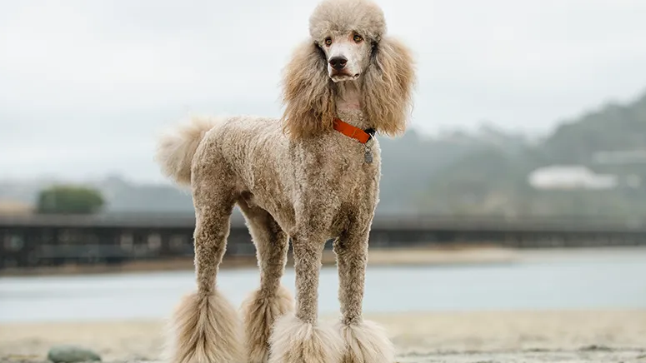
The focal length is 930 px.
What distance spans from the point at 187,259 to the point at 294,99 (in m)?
34.3

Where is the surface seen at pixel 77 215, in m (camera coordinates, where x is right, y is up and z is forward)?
(-12.54, -1.72, 47.48)

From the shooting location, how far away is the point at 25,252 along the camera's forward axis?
122 ft

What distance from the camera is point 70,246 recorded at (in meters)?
37.4

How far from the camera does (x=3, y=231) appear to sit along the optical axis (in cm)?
3670

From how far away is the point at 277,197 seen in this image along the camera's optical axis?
20.6 feet

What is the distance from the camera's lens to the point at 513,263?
50.1m

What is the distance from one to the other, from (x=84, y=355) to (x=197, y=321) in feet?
11.5

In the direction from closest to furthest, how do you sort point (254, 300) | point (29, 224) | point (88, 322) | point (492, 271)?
point (254, 300) → point (88, 322) → point (29, 224) → point (492, 271)

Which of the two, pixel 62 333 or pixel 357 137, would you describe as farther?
pixel 62 333

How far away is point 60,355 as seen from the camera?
9.78m

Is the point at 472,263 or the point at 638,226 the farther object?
the point at 638,226

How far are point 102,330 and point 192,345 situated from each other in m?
11.6

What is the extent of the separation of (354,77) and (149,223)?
34228 millimetres

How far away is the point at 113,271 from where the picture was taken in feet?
126

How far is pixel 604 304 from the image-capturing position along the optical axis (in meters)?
24.4

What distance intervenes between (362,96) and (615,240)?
53439 mm

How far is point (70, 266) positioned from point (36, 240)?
5.74ft

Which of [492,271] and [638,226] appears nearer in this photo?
[492,271]

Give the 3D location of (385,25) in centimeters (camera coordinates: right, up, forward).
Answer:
(40, 101, 596)

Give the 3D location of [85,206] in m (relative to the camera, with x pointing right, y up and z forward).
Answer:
(-13.05, -1.39, 51.14)

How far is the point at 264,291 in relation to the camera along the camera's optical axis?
277 inches

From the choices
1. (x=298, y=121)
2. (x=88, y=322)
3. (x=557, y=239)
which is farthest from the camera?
(x=557, y=239)
